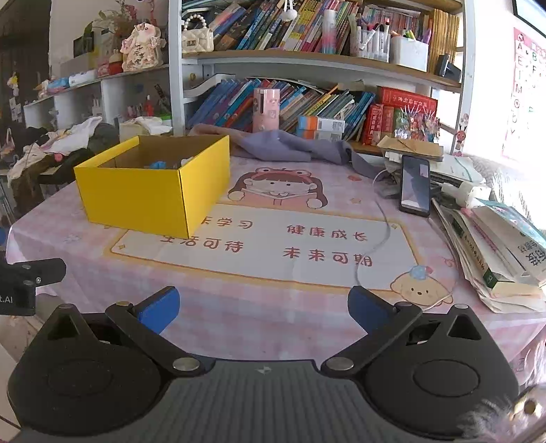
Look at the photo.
Prompt: Which is the more distant of the surface at (x=127, y=260) and the surface at (x=355, y=121)? Reply in plain English.
Response: It would be the surface at (x=355, y=121).

Prompt: How far back from the lens is the surface at (x=207, y=155)? Reply in plain English.
Response: That's 42.0cm.

Prompt: How far does the surface at (x=189, y=79) lie from the point of view of this shot? Reply in plain English.
Response: 81.9cm from the camera.

Prompt: I want the depth gap: how far behind the surface at (x=168, y=260) is the surface at (x=396, y=137)? Reply in plain English.
Response: By about 32.6cm.

Prompt: What is the distance between the camera and the surface at (x=294, y=110)? Reply in plain English.
Response: Around 79.6cm.

